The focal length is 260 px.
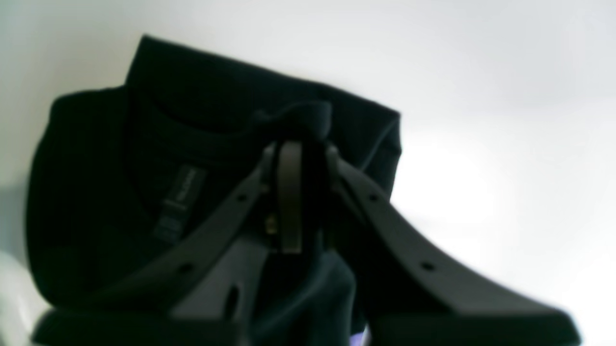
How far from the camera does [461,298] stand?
4.9 cm

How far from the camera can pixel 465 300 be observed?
4.9 cm

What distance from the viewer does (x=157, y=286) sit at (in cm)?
5.2
